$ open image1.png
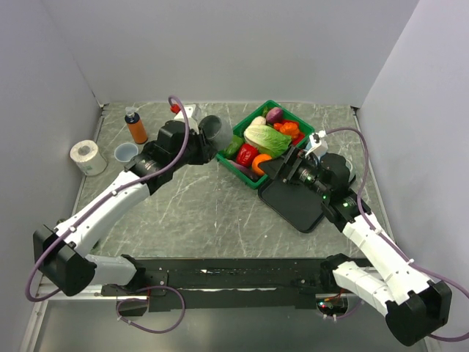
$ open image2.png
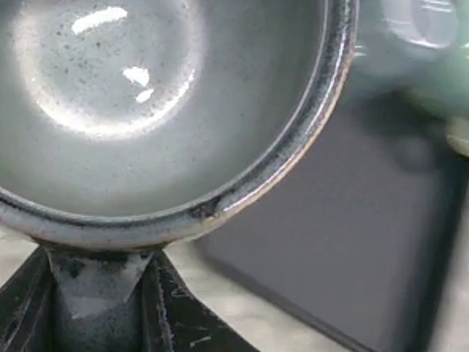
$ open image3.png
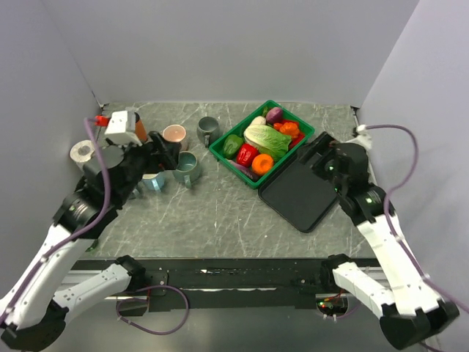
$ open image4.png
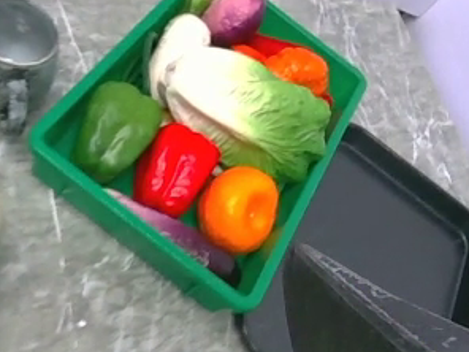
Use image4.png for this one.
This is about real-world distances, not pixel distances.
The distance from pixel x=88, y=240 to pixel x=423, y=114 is 21.5 inches.
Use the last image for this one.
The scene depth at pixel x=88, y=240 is 21.9 inches.
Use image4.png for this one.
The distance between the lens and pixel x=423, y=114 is 35.8 inches.
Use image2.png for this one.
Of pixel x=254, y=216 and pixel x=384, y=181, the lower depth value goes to pixel x=254, y=216.
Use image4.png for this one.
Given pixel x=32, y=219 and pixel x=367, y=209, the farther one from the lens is pixel x=367, y=209.
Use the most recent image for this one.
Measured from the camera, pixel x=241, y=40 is 28.4 inches away.
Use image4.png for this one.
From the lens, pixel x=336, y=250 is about 27.7 inches away.
